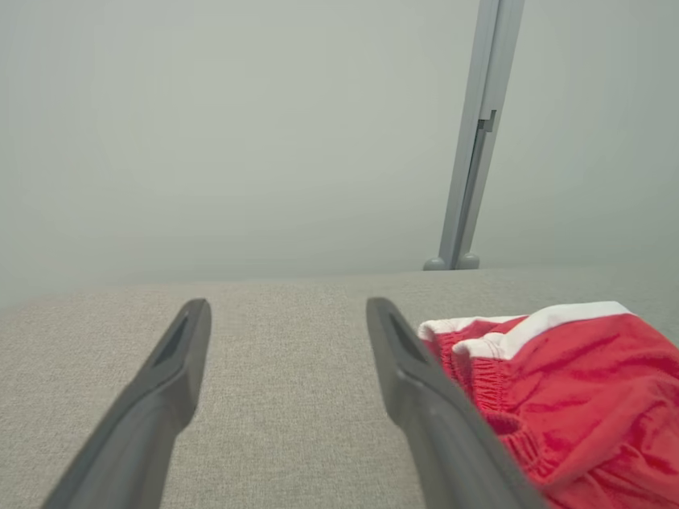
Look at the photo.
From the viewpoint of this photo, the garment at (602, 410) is 0.20 m away.
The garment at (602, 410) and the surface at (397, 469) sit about 0.11 m from each other.
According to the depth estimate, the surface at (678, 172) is 0.78 m from the camera.
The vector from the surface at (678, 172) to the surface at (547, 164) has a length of 0.27 m.
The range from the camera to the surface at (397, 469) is 0.22 m.
